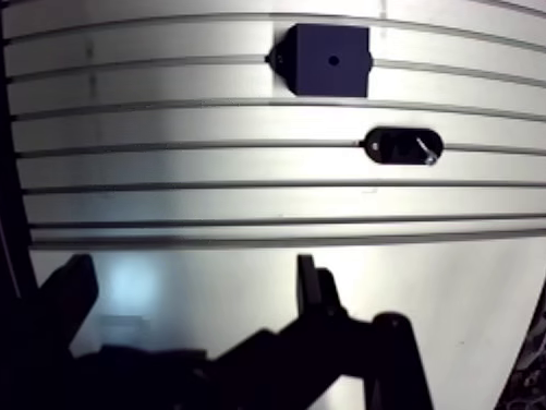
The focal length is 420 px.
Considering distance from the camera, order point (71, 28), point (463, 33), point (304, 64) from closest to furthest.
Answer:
point (304, 64) → point (71, 28) → point (463, 33)

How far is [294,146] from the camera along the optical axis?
1.635 feet

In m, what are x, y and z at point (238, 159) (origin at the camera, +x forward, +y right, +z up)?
(0.496, -0.041, 0.054)

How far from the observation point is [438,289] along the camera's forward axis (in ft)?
1.882

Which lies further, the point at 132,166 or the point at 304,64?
the point at 132,166

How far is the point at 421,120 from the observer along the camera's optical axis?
493 mm

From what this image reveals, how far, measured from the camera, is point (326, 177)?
0.511 m

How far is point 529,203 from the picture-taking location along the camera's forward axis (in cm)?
54.5

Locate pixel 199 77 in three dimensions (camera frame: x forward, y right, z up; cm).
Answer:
(45.9, -8.3, 14.6)

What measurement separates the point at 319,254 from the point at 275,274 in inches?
2.50

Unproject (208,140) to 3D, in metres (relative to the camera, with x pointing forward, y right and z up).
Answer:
(0.485, -0.075, 0.076)

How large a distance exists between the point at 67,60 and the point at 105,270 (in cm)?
27.6

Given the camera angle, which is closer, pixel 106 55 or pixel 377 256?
pixel 106 55

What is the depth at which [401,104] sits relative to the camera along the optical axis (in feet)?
1.600

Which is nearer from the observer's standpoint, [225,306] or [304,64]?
[304,64]

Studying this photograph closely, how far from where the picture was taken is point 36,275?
0.516m

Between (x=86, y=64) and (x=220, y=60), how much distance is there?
0.528 feet

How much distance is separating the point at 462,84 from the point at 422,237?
213mm

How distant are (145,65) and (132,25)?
5.2 centimetres

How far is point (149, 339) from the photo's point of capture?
0.563 meters

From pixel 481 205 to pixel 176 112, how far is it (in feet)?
1.402

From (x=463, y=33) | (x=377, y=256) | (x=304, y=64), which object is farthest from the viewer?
(x=377, y=256)

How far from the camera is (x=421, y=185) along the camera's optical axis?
526mm
